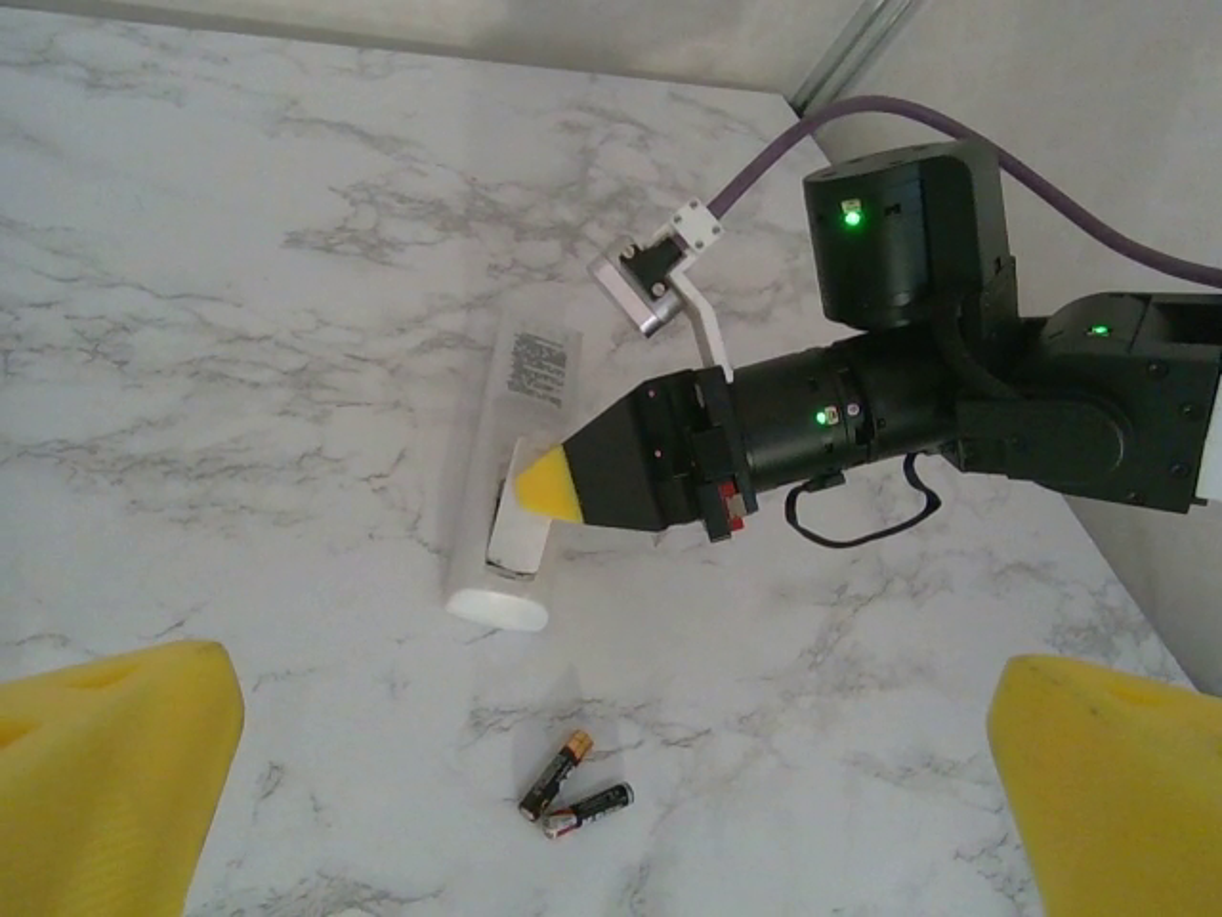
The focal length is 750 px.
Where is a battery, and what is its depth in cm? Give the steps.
Location: (541, 793)
Opposite edges: (525, 815), (586, 734)
Size in the image = √((586 − 525)² + (815 − 734)²) = 101 px
Physical size ≈ 4.3 cm
Depth = focal length × physical size / size in the image = 750 × 4.3 / 101 = 31.9 cm
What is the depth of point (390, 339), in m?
0.41
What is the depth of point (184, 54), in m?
0.44
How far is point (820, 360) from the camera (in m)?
0.31
